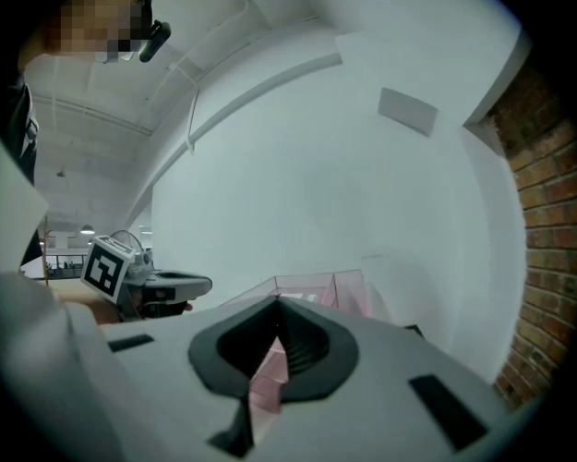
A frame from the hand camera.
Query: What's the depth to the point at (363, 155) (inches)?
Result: roughly 18.2 in
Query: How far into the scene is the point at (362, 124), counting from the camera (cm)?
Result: roughly 45.6 cm
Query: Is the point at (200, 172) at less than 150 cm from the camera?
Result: yes
